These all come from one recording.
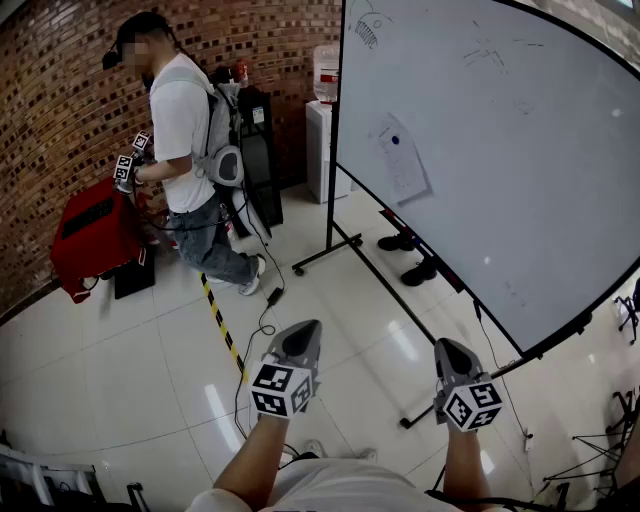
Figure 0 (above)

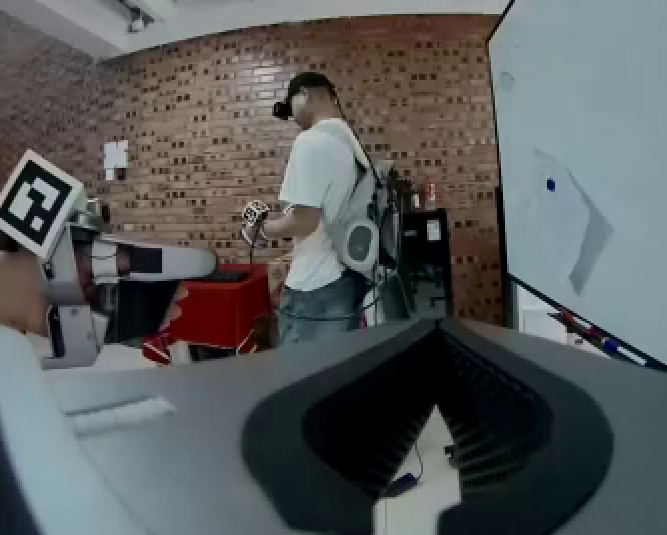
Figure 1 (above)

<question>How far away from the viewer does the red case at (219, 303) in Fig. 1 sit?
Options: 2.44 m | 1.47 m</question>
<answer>1.47 m</answer>
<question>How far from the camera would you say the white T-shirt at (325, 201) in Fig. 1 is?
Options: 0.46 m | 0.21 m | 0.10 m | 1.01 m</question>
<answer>1.01 m</answer>
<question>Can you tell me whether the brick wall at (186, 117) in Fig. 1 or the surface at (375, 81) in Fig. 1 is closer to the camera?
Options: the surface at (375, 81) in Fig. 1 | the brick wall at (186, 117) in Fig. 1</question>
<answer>the surface at (375, 81) in Fig. 1</answer>
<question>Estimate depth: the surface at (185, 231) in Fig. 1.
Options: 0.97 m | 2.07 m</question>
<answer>2.07 m</answer>
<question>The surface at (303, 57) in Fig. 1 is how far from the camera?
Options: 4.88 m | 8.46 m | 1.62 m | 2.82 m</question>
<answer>1.62 m</answer>
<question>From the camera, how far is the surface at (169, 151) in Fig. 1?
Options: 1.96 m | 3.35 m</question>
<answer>1.96 m</answer>
